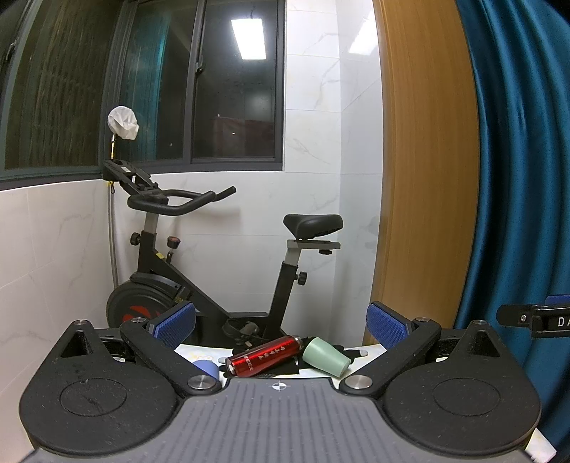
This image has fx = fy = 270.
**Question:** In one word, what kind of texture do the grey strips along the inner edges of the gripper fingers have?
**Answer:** Ribbed

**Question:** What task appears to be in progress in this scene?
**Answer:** A gripper appears to be approaching several items on a white surface, possibly to pick one up.

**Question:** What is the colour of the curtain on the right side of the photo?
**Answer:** Blue

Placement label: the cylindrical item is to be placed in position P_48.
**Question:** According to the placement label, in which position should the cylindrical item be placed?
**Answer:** Position P_48

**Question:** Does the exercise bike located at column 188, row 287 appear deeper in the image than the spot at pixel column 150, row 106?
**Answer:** No.

